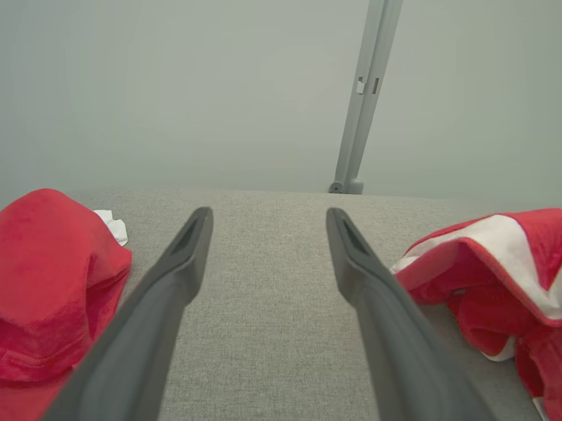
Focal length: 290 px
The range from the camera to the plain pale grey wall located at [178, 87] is 23.7 in.
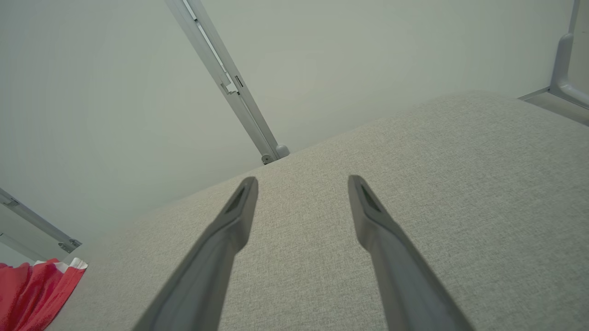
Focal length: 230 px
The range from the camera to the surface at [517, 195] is 8.6 in.
